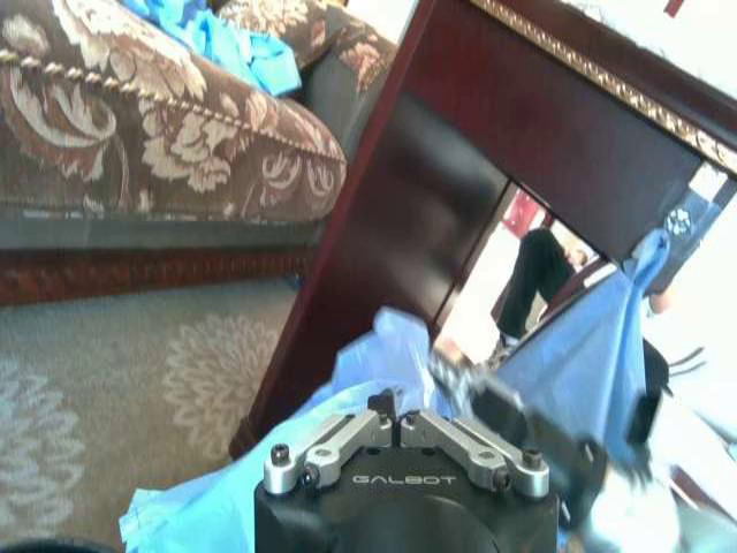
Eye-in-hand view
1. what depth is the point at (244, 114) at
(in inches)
The camera is 32.3 inches from the point at (244, 114).
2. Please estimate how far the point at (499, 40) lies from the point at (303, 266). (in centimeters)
approx 90.6 centimeters
